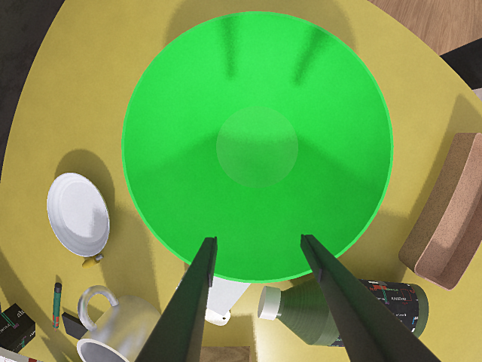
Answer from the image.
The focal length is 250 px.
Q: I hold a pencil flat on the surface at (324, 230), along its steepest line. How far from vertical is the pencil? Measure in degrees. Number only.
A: 32
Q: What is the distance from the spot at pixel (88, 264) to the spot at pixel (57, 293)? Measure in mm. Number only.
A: 97
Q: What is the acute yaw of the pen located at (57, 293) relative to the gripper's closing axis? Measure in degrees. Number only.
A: 62
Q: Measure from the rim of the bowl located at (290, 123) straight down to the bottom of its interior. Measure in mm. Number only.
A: 71
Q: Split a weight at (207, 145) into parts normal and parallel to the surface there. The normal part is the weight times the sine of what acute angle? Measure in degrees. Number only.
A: 43
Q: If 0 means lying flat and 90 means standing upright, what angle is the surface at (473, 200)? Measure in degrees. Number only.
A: 0
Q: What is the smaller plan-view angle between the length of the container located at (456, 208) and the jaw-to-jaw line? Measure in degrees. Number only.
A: 62
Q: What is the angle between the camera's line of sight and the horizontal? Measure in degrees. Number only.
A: 81
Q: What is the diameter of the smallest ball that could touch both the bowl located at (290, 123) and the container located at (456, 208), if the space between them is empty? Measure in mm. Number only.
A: 106
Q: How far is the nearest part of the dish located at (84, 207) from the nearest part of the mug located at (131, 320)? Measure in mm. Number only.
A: 31
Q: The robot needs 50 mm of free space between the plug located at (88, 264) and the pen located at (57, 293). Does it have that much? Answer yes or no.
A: Yes.
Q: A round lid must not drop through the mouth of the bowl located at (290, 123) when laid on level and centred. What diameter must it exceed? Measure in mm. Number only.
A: 172
